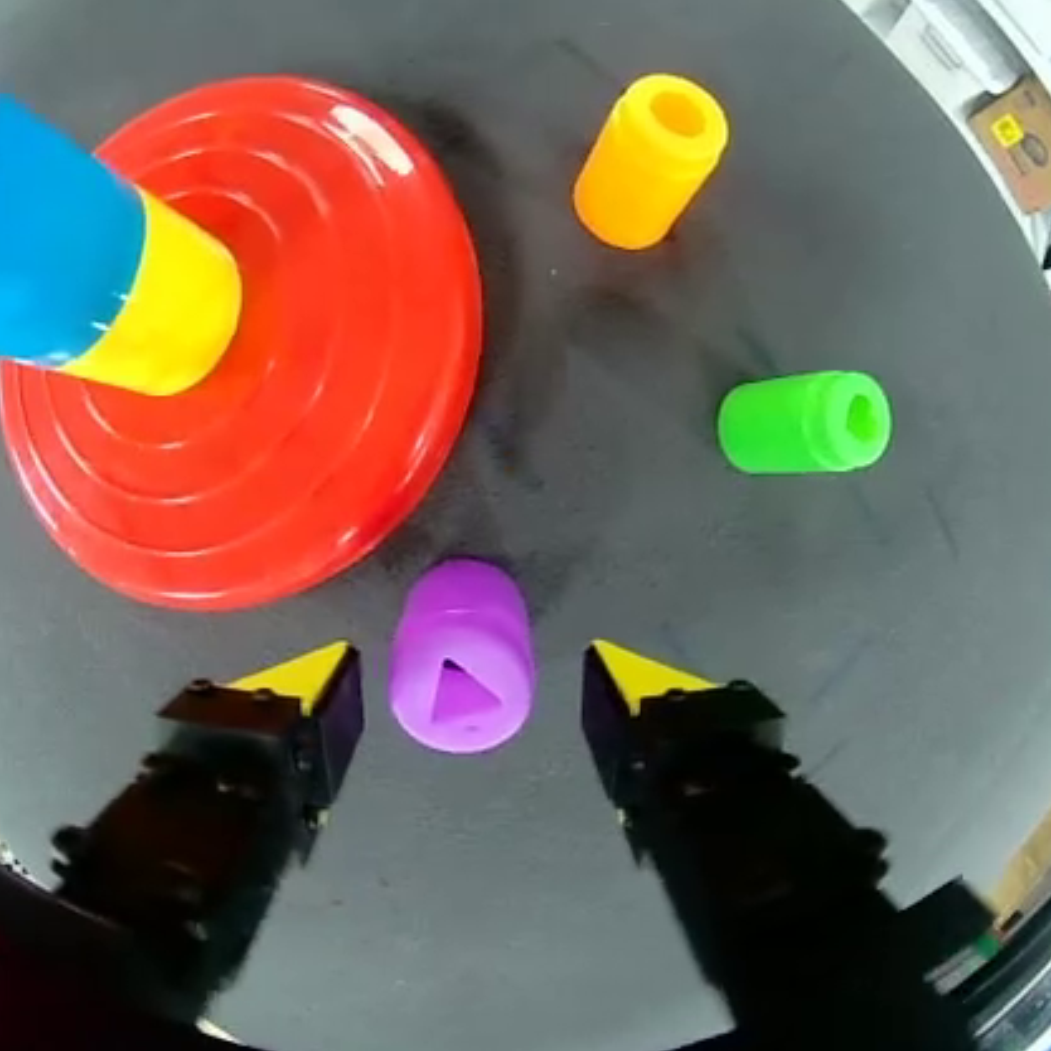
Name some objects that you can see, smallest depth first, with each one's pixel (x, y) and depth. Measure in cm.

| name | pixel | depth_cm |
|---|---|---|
| orange plastic cylinder | [666, 134] | 9.8 |
| green plastic cylinder | [827, 419] | 10.0 |
| purple plastic cylinder | [462, 661] | 10.2 |
| red round stacking base | [341, 391] | 12.8 |

